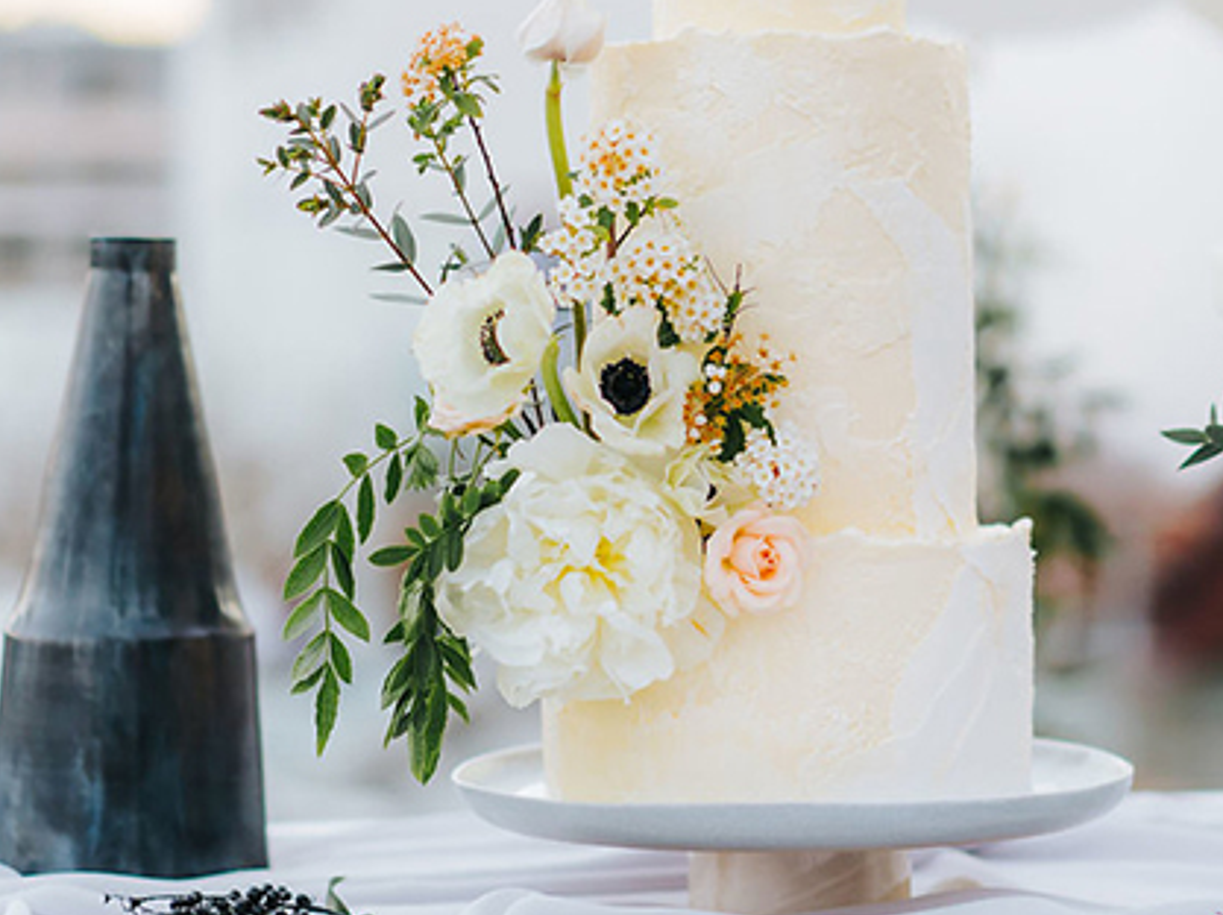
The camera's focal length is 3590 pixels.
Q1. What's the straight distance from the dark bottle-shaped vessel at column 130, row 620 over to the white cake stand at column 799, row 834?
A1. 1ft

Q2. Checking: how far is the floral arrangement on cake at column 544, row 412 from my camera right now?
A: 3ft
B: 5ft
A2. B

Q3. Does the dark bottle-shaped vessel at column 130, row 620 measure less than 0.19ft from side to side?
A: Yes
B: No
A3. B

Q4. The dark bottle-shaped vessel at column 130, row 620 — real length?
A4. 1ft

